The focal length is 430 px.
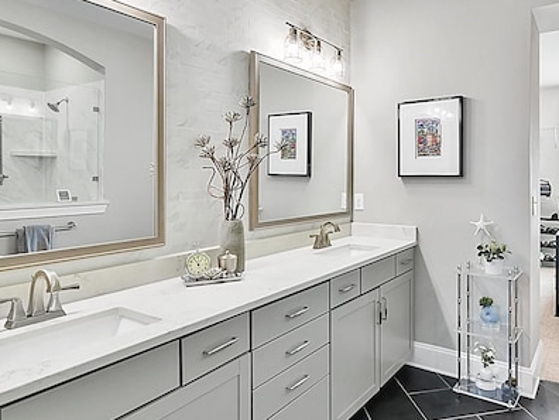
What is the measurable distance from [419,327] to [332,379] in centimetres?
116

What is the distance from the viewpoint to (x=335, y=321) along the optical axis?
2.18 meters

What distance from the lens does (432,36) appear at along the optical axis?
285 centimetres

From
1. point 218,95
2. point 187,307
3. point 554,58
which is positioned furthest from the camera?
point 554,58

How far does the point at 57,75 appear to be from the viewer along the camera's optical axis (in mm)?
1717

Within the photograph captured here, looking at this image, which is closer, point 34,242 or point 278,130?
point 34,242

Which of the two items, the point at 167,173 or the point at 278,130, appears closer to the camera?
the point at 167,173

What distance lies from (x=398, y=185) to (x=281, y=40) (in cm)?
130

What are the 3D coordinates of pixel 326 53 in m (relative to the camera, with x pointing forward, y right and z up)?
(3.01, 0.34, 1.12)

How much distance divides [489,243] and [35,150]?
2449mm

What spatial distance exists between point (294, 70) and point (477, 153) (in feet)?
4.34

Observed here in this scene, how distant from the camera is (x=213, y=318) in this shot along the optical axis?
154 centimetres

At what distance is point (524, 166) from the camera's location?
99.3 inches

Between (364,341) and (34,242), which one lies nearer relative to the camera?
(34,242)

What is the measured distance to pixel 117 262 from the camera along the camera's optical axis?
6.39 feet

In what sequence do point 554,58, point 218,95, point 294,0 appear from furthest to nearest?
point 554,58
point 294,0
point 218,95

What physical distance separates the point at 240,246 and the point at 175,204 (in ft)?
1.19

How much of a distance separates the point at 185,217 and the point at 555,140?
6220mm

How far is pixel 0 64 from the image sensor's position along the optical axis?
1592 millimetres

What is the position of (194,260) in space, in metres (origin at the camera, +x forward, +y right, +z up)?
(2.05, -0.37, -0.22)

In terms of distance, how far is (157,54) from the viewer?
2.01m

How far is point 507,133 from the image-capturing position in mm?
2574

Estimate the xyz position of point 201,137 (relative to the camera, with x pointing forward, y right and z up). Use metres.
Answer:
(2.23, -0.38, 0.36)
